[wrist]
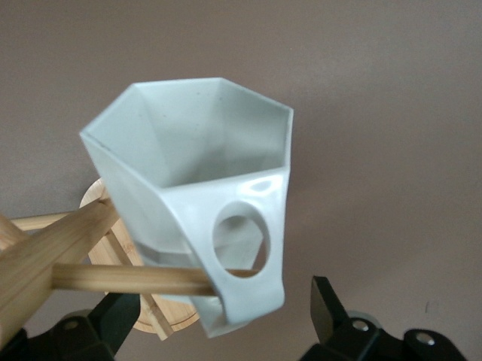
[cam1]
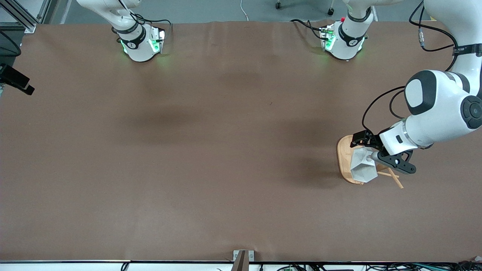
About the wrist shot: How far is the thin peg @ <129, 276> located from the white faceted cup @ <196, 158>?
approx. 9.9 cm
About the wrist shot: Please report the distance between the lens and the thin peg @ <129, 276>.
approx. 11.2 cm
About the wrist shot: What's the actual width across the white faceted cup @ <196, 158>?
approx. 7.9 cm
